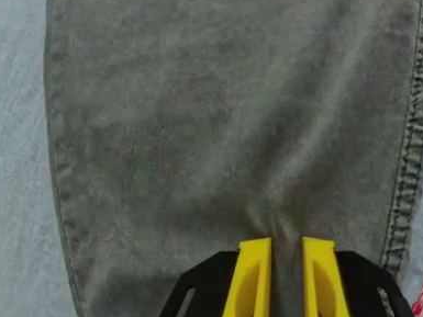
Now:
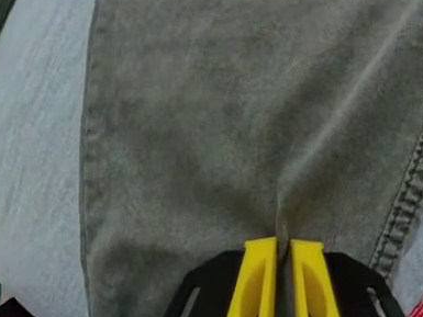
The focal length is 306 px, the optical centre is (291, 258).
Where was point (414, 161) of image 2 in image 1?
[407, 137]
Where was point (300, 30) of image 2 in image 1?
[274, 30]
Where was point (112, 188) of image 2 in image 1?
[97, 223]
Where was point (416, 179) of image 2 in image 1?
[413, 153]
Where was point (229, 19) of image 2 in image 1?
[199, 28]
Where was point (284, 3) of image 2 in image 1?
[253, 7]
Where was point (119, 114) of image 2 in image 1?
[91, 143]
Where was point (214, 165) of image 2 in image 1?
[211, 176]
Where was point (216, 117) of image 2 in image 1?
[204, 128]
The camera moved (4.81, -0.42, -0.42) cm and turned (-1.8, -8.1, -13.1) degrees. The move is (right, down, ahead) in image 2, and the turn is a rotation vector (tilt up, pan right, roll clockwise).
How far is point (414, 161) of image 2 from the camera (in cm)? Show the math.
Match in image 1: (407, 137)
Lens distortion: too large to triangulate
Depth ≈ 19.8 cm
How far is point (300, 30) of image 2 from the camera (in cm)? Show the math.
Match in image 1: (274, 30)
Lens distortion: too large to triangulate
Depth ≈ 19.2 cm
